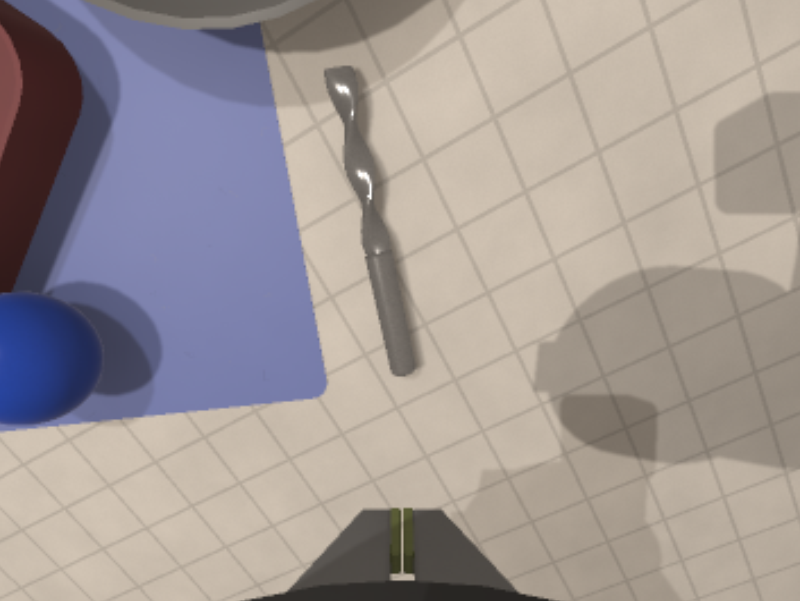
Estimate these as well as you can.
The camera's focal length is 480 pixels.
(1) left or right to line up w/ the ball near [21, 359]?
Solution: Hmm, left.
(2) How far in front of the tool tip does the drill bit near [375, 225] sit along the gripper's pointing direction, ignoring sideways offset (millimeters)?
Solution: Approx. 121 millimeters.
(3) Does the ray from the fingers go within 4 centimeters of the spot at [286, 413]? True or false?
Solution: False
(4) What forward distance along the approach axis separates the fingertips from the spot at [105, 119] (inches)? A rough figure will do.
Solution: About 5 inches along the axis.
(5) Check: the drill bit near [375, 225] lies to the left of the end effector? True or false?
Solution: True
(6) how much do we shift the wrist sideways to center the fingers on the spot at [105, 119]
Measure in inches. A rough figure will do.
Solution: Around 5 inches left.
